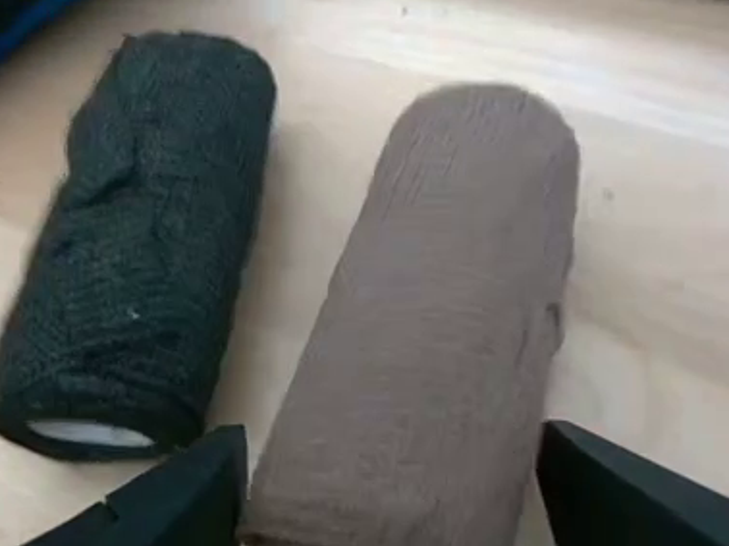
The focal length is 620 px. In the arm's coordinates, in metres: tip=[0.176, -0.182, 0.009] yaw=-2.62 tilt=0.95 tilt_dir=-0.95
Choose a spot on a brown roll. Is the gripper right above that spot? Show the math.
Brown roll: at (425, 338)
Where the gripper would land: (392, 445)
Offset right in the picture ≈ 0.007 m
Offset up in the picture ≈ 0.005 m
Picture right, in the arm's axes = (cos(yaw), sin(yaw)) = (cos(-2.62), sin(-2.62)) = (-0.867, -0.498)
Picture up, in the arm's axes = (-sin(yaw), cos(yaw)) = (0.498, -0.867)
Move = offset right × picture right + offset up × picture up = 0.007 × (-0.867, -0.498) + 0.005 × (0.498, -0.867) = (-0.004, -0.008) m
New position = tip + move = (0.176, -0.182) + (-0.004, -0.008) = (0.172, -0.190) m
Distance to move = √((-0.004)² + (-0.008)²) = 0.009 m
Lined up (within 0.02 m)? 0.009 < 0.02, so yes
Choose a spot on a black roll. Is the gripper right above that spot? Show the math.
Black roll: at (139, 242)
Where the gripper would land: (392, 445)
Offset right in the picture ≈ -0.045 m
Offset up in the picture ≈ 0.035 m
Picture right, in the arm's axes = (cos(yaw), sin(yaw)) = (cos(-2.62), sin(-2.62)) = (-0.867, -0.498)
Picture up, in the arm's axes = (-sin(yaw), cos(yaw)) = (0.498, -0.867)
Move = offset right × picture right + offset up × picture up = -0.045 × (-0.867, -0.498) + 0.035 × (0.498, -0.867) = (0.056, -0.008) m
New position = tip + move = (0.176, -0.182) + (0.056, -0.008) = (0.232, -0.190) m
Distance to move = √(0.056² + (-0.008)²) = 0.057 m
Lined up (within 0.02 m)? 0.057 ≥ 0.02, so no
